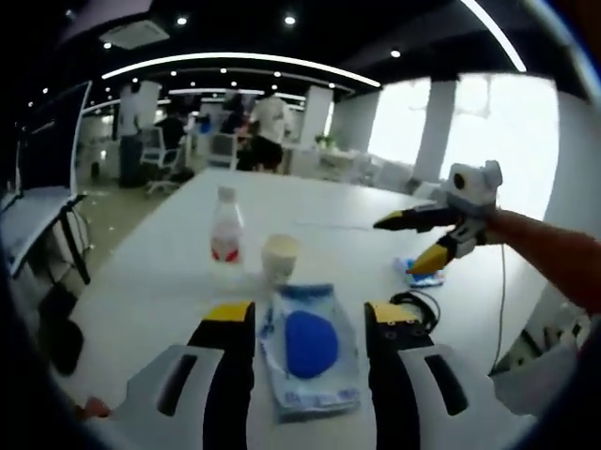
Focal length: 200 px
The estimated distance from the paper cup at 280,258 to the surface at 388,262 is 0.311 metres.
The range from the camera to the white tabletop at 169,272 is 0.296 metres.
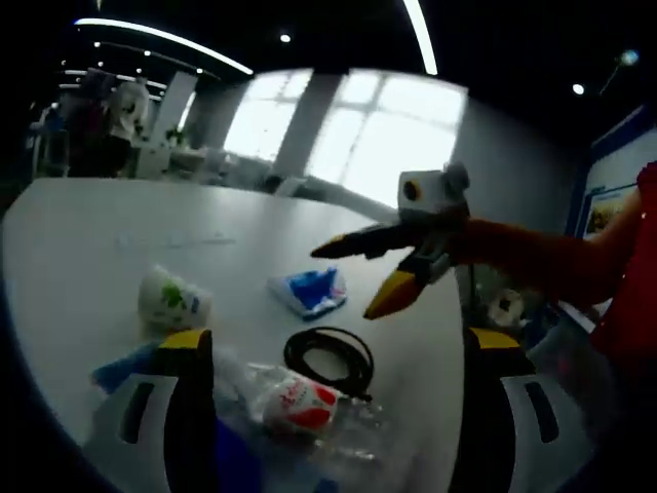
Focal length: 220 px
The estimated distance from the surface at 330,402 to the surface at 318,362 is 0.109 metres.
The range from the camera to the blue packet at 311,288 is 0.364 metres.
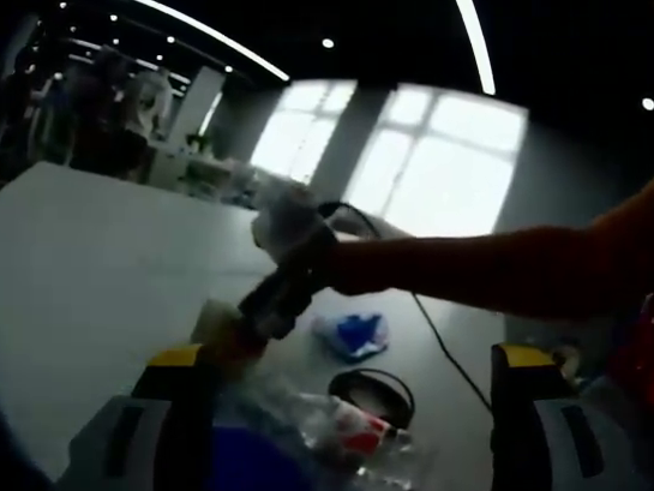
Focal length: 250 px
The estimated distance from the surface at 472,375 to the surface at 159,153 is 3.250 metres.
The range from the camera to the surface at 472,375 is 0.435 metres.
